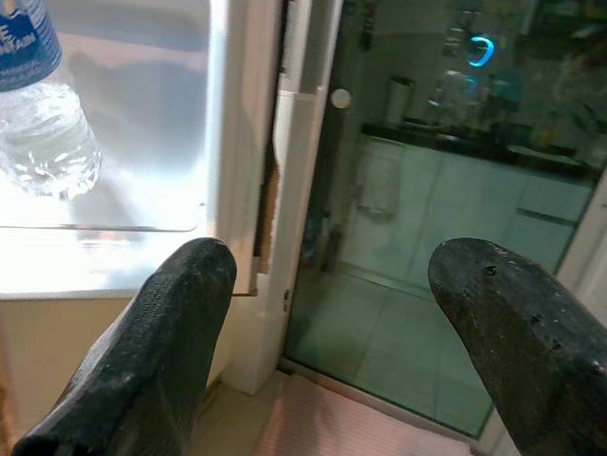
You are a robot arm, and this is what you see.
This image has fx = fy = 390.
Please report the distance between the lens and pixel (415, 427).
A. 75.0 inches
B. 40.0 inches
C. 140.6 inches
B.

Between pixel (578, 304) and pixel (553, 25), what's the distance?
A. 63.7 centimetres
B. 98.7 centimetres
B.

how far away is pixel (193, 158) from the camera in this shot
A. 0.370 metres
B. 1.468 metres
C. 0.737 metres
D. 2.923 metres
A.

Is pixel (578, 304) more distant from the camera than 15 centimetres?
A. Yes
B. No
B.

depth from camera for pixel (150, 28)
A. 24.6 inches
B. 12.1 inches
B.

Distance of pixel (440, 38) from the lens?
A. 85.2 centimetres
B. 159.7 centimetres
A.

